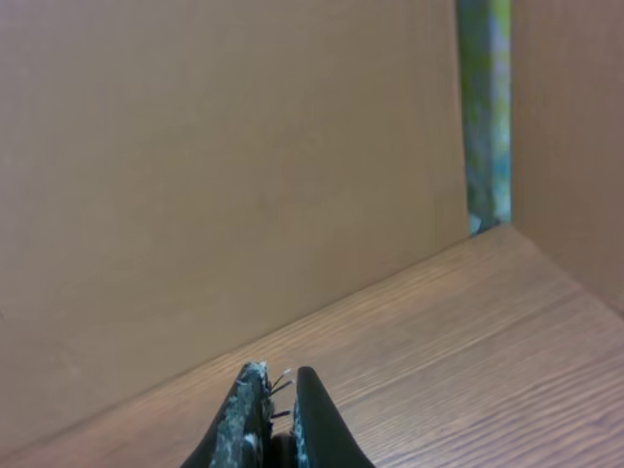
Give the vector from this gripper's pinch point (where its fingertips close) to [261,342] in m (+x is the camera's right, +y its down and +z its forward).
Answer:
(-0.080, 0.147, 0.609)

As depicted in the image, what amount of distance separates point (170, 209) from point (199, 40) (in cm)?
20.6

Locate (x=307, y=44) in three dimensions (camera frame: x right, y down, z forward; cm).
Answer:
(-0.5, -20.8, 46.2)

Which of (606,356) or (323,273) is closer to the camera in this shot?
(606,356)

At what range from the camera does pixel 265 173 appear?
1.774ft

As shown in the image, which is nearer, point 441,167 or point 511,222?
point 441,167

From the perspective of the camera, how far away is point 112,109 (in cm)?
43.5

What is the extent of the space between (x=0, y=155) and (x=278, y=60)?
1.027 ft

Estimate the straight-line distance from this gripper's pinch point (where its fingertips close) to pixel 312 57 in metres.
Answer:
0.44

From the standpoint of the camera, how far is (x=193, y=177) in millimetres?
510

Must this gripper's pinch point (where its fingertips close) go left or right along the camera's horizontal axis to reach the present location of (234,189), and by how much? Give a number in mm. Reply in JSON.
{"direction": "left", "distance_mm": 95}

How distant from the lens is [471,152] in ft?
2.08

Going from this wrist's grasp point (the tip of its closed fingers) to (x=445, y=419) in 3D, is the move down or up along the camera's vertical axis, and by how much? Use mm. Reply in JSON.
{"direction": "down", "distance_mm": 199}

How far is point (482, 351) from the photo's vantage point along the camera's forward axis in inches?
23.23

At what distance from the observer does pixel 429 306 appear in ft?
2.18

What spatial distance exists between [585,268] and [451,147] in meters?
0.25

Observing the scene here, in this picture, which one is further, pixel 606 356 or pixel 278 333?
pixel 278 333

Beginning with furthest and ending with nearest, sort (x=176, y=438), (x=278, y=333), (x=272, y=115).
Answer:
(x=278, y=333)
(x=176, y=438)
(x=272, y=115)

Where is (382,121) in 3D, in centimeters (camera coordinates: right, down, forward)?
(9.1, -14.6, 55.0)

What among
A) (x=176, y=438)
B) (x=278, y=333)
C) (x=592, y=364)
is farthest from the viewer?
(x=278, y=333)

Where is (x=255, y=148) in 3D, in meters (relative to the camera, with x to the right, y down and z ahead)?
(-0.070, -0.105, 0.515)

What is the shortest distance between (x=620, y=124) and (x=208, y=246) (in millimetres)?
489

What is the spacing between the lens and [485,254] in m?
0.71

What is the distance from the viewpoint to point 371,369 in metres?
0.62

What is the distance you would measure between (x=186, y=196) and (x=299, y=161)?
5.93 inches

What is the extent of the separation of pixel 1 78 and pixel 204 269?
0.33 meters

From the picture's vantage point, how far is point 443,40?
511 mm
